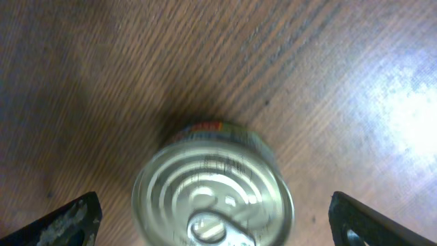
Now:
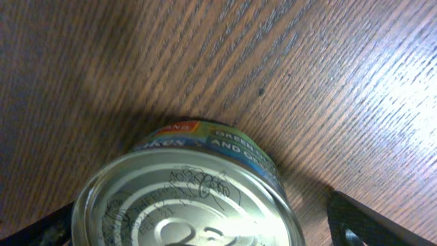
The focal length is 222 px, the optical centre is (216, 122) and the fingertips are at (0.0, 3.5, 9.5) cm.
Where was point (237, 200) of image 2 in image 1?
[250, 178]
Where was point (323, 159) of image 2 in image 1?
[310, 154]
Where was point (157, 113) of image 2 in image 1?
[188, 115]
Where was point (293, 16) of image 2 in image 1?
[293, 51]
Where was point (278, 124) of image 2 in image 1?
[279, 127]
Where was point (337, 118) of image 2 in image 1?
[321, 125]
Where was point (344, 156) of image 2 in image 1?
[326, 153]
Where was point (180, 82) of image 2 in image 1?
[208, 93]
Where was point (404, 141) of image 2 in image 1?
[368, 144]
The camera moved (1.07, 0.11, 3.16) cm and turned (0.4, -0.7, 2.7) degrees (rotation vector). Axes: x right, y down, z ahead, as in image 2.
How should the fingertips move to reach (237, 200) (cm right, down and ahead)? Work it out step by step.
Same point in image 1: (250, 178)
Lens distortion: small
With the camera's turn undone = (250, 178) rotated by (-0.4, 0.7, -2.7) degrees = (255, 178)
Shift in y = 178 − 200 = -22 px
Pixels from centre = 178 − 122 = 56 px
Depth = (focal length × move down − pixels from centre × move ahead) / shift = (222 × 0.11 − 56 × 3.16) / (-22) = (24.42 − 176.96) / (-22) = -152.54 / (-22) = 6.9 cm
Right of the camera = (x − centre x) × depth / focal length = (237 − 216) × 6.9 / 222 = 0.7 cm
Down from the camera = (y − centre y) × depth / focal length = (200 − 122) × 6.9 / 222 = 2.4 cm
From the fingertips = (right, down, depth) − fingertips = (0.7, 2.4, 6.9) − (0.0, 3.5, 9.5) = (0.7, -1.1, -2.6) cm
Between the fingers? no
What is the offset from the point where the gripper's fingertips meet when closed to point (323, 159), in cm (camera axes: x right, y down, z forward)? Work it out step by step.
Same point in image 1: (310, 154)
Lens distortion: small
With the camera's turn undone = (310, 154) rotated by (-0.4, 0.7, -2.7) degrees = (315, 151)
Shift in x = 315 − 323 = -8 px, too small to triangulate
Depth ≈ 9.1 cm
Right of the camera = (x − centre x) × depth / focal length = (323 − 216) × 9.1 / 222 = 4.4 cm
Down from the camera = (y − centre y) × depth / focal length = (159 − 122) × 9.1 / 222 = 1.5 cm
From the fingertips = (right, down, depth) − fingertips = (4.4, 1.5, 9.1) − (0.0, 3.5, 9.5) = (4.4, -2.0, -0.4) cm
Between the fingers? no
